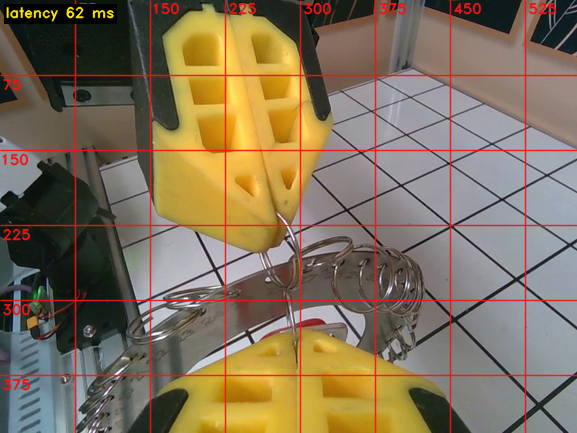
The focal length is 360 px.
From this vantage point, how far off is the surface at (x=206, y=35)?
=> Approximately 9.6 centimeters.
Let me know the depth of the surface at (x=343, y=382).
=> Approximately 7.1 centimeters.
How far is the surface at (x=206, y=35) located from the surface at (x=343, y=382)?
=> Approximately 9.2 centimeters.
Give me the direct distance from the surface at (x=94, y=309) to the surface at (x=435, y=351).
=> Approximately 37.5 centimeters.
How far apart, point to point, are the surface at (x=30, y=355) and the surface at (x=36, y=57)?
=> Approximately 38.7 centimeters.
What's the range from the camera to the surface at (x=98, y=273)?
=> Approximately 42.2 centimeters.
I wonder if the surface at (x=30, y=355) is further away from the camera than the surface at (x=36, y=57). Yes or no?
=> Yes.
